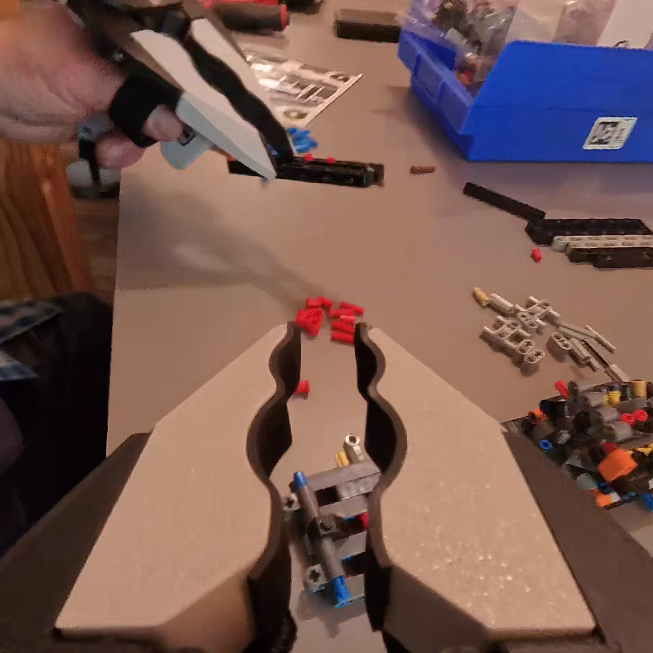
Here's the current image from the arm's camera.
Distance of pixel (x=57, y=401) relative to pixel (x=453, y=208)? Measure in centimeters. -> 34.1
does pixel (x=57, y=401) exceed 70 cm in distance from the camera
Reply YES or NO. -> NO
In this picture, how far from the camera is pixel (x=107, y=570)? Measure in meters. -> 0.066
